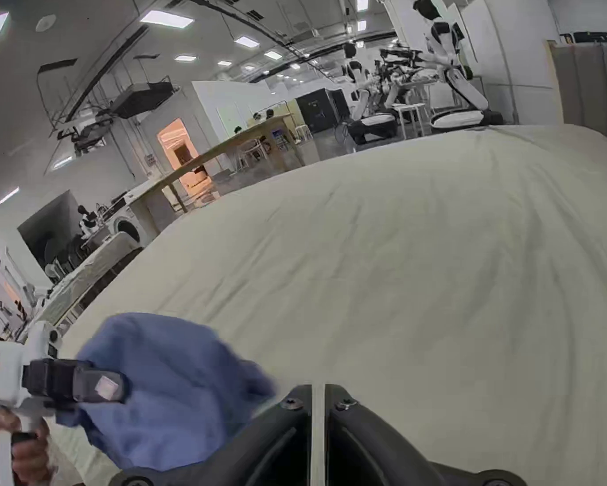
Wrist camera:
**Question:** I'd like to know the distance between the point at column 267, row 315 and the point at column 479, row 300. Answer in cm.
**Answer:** 23.3cm

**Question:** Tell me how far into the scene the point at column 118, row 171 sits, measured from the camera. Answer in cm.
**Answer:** 623.4cm

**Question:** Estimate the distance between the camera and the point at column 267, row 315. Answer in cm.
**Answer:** 29.2cm

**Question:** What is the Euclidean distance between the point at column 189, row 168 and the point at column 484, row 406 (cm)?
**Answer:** 229.8cm

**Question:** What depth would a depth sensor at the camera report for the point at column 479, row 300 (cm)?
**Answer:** 18.9cm

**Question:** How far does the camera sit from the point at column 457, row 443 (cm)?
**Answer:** 10.3cm

